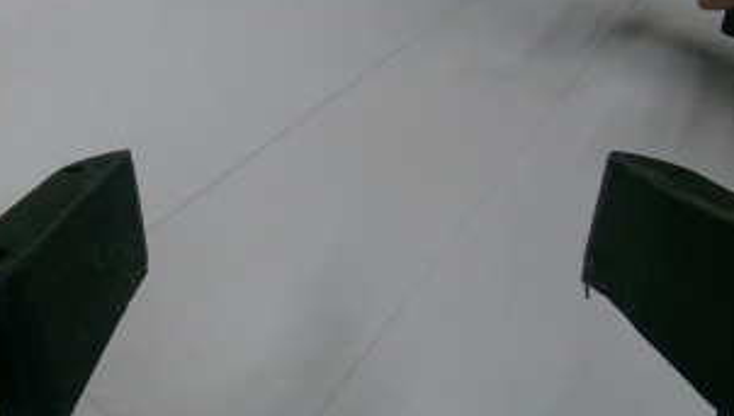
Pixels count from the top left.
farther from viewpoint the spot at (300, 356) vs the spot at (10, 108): The spot at (10, 108).
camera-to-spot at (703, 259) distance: 7.6 cm.
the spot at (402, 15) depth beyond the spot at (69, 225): 28.5 cm.
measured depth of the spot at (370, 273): 20.2 cm.
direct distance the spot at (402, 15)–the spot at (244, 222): 21.2 cm.
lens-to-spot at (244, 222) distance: 20.6 cm.
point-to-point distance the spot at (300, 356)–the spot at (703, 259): 12.5 cm.
